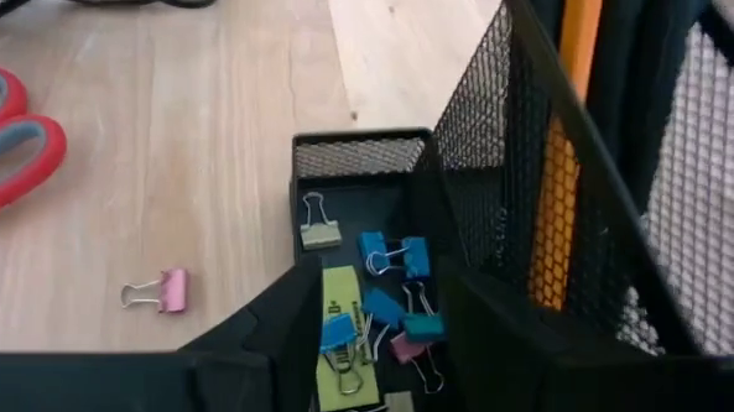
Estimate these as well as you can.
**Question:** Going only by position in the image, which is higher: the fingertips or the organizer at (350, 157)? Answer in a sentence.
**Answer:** The organizer at (350, 157) is higher in the image.

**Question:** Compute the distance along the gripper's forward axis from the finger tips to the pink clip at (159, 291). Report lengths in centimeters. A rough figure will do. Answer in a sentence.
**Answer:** Ignoring sideways offset, the pink clip at (159, 291) is ahead of the fingertips along the tool axis by 3 cm.

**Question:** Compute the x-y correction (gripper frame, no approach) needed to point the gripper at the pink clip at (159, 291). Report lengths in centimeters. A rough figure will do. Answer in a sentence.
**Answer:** The in-plane displacement from the gripper axis to the pink clip at (159, 291) amounts to 8 cm left and 3 cm down.

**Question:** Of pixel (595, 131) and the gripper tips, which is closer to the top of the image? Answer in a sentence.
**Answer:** Pixel (595, 131) is nearer the top of the image than the gripper tips.

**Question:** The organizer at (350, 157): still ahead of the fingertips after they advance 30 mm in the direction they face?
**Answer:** Yep

